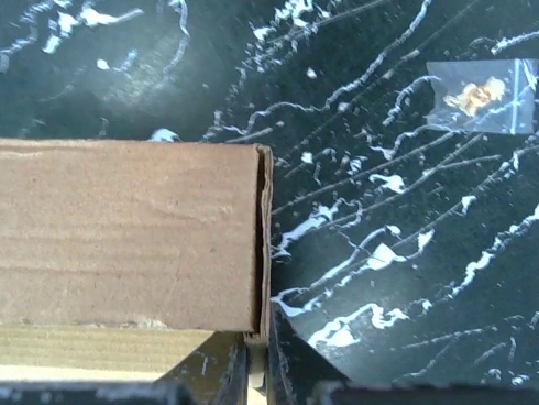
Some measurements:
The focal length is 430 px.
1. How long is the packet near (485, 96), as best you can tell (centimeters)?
It measures roughly 5.7 cm.
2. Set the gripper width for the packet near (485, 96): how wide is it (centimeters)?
It measures about 3.9 cm.
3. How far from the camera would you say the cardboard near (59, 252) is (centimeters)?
It's roughly 10.0 cm from the lens.
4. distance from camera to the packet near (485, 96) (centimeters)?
24.9 cm.
